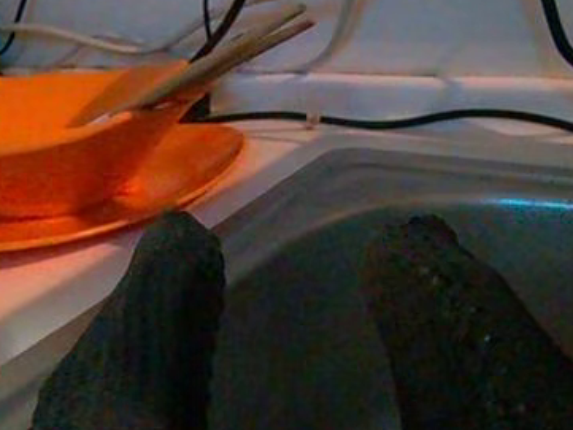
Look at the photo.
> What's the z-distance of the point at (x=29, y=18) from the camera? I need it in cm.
58.0
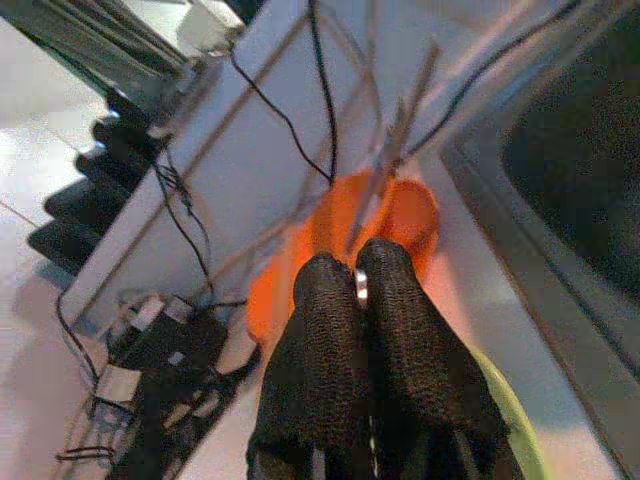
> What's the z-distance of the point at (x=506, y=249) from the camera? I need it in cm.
24.0
